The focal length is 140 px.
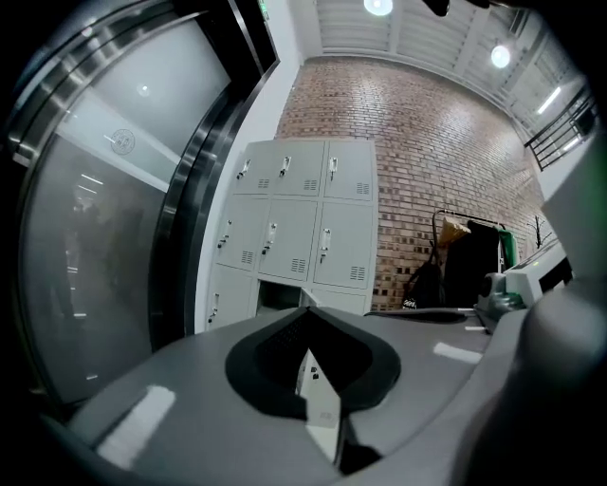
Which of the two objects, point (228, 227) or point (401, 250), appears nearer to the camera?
point (228, 227)

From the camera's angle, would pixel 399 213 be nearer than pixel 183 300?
No

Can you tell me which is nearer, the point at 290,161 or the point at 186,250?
the point at 186,250

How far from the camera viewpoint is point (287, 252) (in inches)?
28.12

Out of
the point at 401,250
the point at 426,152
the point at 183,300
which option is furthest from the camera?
the point at 426,152

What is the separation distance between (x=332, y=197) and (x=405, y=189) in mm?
862

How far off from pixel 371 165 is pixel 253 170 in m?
0.725

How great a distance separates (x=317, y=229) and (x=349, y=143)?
0.597 m

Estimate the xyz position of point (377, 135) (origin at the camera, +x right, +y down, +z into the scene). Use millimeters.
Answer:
(781, -1126, 1213)

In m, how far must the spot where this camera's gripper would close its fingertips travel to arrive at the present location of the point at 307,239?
0.603

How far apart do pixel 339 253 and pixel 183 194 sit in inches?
38.08

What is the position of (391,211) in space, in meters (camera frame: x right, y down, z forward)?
(0.722, -0.251, 1.068)

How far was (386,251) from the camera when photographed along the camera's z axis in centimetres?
102.3

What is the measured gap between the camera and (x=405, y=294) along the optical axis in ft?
3.089

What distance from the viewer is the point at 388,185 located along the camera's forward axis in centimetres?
110.7

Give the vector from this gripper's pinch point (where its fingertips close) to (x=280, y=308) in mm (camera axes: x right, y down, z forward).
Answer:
(-160, 370, 742)

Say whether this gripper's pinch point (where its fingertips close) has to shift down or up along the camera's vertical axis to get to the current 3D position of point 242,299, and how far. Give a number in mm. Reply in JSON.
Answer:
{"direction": "down", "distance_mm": 261}

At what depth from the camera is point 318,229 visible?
27.99 inches

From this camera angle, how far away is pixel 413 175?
108.8 cm

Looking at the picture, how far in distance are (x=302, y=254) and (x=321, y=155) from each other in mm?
606

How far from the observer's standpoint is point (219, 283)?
2.432 ft

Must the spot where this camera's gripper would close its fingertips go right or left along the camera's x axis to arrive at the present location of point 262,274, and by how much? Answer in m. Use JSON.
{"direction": "left", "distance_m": 0.225}

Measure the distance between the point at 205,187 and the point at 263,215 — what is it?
1.204ft

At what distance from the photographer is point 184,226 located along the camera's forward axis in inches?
25.63

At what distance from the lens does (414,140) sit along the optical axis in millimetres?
1146

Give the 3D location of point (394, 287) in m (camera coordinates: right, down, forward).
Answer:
(0.690, 0.352, 0.967)

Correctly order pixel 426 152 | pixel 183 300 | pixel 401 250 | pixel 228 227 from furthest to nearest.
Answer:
1. pixel 426 152
2. pixel 401 250
3. pixel 228 227
4. pixel 183 300
